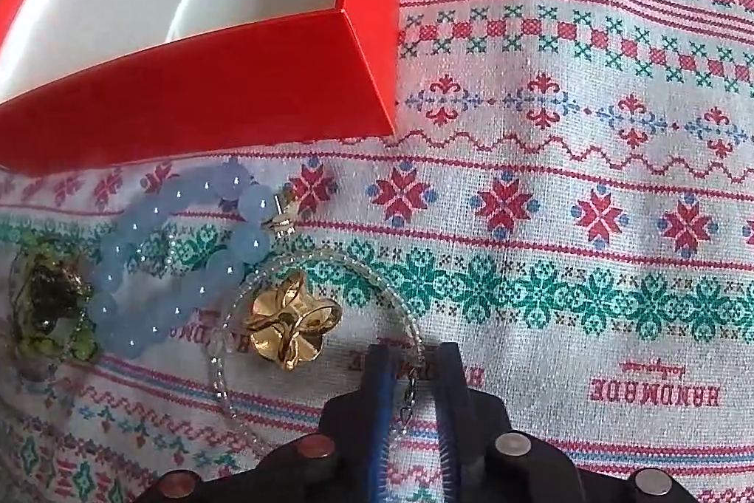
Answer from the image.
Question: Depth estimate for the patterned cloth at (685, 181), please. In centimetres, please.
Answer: ~12 cm.

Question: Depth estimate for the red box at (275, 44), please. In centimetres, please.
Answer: ~9 cm.

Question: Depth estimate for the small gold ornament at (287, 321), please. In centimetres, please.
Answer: ~12 cm.

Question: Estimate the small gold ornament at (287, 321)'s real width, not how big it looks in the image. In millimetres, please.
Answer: ~24 mm.

